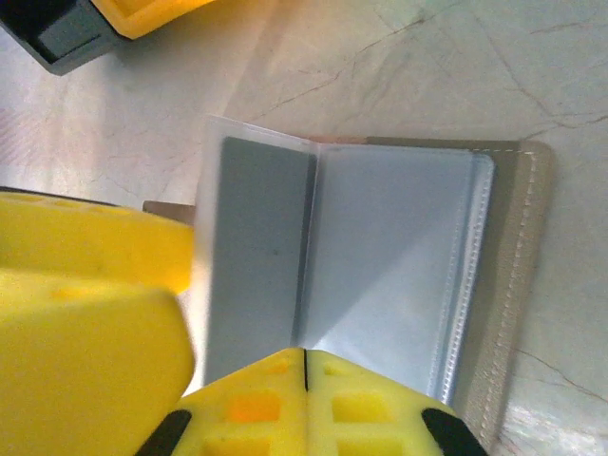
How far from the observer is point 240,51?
186mm

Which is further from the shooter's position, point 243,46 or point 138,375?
point 243,46

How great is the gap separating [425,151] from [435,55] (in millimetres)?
32

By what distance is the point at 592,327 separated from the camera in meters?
0.099

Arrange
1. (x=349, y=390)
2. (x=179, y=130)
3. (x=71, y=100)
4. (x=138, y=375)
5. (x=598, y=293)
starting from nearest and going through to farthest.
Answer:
(x=138, y=375) < (x=349, y=390) < (x=598, y=293) < (x=179, y=130) < (x=71, y=100)

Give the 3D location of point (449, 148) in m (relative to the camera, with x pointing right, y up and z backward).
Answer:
(0.049, 0.026, -0.122)

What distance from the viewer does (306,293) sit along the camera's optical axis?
156 mm

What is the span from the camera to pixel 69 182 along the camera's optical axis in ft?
1.136

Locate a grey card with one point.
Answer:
(254,249)

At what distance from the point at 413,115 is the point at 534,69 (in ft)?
0.120

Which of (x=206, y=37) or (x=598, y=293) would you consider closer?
(x=598, y=293)

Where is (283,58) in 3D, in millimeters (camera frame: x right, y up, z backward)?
(-7, 77, -168)

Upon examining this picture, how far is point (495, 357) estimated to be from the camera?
0.115 meters

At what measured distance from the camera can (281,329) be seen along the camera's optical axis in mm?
147

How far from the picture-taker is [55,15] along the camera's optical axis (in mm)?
226

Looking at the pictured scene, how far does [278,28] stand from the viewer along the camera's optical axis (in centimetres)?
16.9

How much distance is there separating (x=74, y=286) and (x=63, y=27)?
0.824 ft

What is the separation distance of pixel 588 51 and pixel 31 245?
0.514 feet
